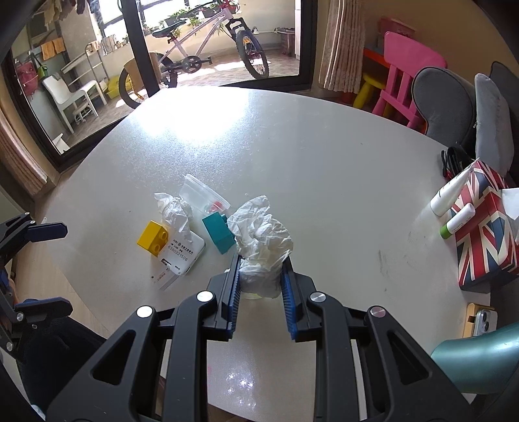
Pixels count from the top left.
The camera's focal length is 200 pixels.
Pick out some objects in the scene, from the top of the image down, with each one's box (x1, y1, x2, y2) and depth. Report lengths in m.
bicycle: [118, 0, 269, 108]; 1.232 m
clear plastic container: [179, 174, 230, 216]; 0.202 m
teal toy block: [202, 212, 235, 254]; 0.194 m
yellow toy block: [137, 221, 168, 256]; 0.189 m

